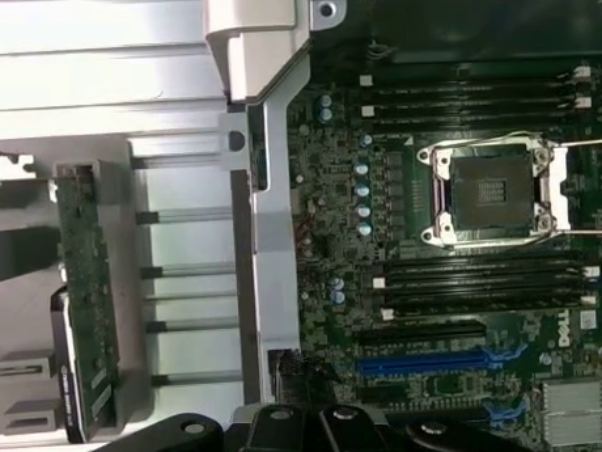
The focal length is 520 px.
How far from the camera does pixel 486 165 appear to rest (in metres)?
0.362

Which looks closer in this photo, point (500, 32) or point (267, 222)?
point (267, 222)

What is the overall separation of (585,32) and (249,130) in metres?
0.220

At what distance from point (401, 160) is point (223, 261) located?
0.475ft

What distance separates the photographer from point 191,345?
0.376 metres

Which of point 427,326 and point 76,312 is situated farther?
point 427,326

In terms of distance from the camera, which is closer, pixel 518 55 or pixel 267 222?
pixel 267 222

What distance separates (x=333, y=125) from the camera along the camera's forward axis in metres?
0.354

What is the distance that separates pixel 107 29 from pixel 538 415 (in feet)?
1.361

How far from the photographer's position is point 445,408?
14.64 inches

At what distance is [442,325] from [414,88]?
0.543 ft

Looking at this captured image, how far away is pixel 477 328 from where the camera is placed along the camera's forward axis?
14.35 inches

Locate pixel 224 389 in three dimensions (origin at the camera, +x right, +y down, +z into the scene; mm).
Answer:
(-57, 121, 379)

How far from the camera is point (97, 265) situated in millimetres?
328

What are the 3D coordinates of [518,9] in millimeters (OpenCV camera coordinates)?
(105, -104, 249)

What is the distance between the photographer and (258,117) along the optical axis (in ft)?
0.721

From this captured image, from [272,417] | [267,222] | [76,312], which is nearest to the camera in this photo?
[272,417]

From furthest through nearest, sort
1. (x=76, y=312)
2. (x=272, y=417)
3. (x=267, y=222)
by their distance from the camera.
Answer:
(x=76, y=312) → (x=267, y=222) → (x=272, y=417)

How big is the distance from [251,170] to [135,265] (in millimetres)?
182

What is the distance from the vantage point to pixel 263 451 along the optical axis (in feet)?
0.300

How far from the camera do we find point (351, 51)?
0.311 m

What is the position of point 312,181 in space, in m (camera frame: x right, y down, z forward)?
(0.007, -0.031, 0.355)

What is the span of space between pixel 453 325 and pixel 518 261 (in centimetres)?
6.5
